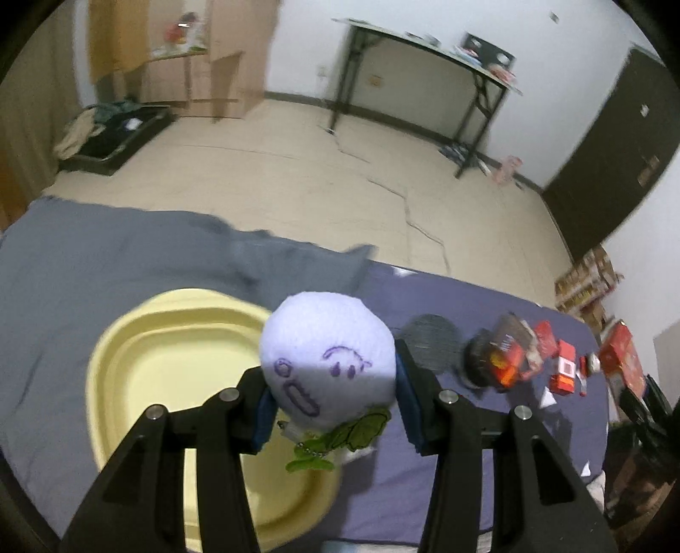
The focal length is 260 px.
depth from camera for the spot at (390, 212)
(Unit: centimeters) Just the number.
113.0
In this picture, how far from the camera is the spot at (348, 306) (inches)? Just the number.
3.9
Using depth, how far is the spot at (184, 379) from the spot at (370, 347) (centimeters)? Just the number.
23.1
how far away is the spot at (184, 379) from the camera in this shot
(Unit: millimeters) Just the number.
224
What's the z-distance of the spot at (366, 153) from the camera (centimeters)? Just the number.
136.2
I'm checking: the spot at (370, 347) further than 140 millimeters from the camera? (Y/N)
N
